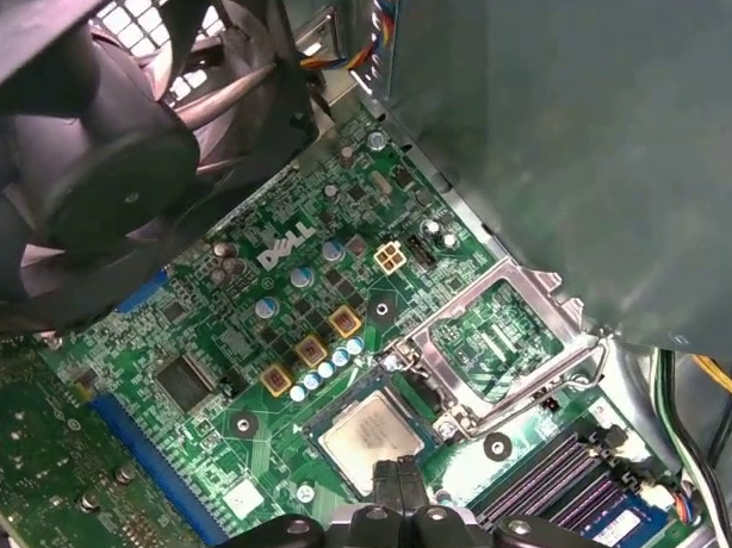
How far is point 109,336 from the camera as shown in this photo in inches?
7.72

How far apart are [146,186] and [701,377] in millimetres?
232

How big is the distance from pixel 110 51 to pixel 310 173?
0.109 meters

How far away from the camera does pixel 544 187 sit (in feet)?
0.450

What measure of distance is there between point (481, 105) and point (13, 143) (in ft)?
0.364

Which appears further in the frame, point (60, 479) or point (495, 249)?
point (495, 249)

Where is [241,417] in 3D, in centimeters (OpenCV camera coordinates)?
(-5.2, 6.0, 19.6)

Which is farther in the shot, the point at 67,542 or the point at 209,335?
the point at 209,335

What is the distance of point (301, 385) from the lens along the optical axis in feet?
0.628

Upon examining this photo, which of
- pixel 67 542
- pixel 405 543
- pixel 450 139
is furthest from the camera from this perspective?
pixel 450 139

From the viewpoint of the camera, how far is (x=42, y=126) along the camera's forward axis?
0.082 metres

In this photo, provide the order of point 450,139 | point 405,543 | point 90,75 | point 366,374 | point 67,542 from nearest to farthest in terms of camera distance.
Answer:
point 90,75
point 405,543
point 67,542
point 450,139
point 366,374

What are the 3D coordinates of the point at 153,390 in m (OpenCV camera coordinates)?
(-0.089, 0.049, 0.196)

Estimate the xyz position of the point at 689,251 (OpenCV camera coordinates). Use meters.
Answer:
(0.070, -0.005, 0.101)

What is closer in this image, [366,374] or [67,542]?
[67,542]

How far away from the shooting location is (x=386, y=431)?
18.8 centimetres

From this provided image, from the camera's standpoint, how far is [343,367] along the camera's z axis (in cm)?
19.6

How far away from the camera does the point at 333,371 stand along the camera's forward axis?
0.193 metres

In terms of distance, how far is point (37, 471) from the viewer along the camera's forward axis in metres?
0.141

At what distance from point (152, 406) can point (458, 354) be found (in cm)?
13.0

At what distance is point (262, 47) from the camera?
109 millimetres

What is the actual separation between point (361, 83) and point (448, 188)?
0.061m

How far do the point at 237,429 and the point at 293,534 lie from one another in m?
0.104
